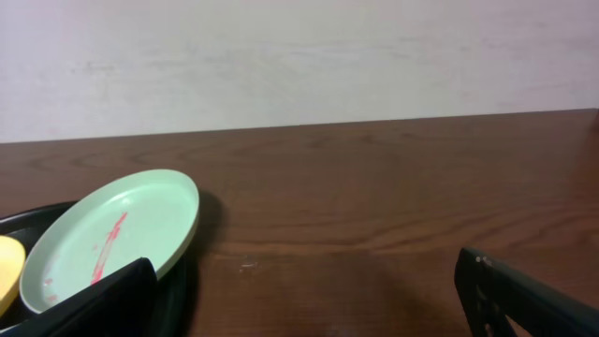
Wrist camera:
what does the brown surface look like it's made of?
Dark wood, or wood-look laminate

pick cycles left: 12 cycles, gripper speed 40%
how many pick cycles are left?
There are 12 pick cycles left.

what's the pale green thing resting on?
It's resting on a black item at the left side of the table.

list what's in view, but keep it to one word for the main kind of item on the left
Dishes

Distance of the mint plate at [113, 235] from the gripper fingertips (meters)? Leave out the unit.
0.33

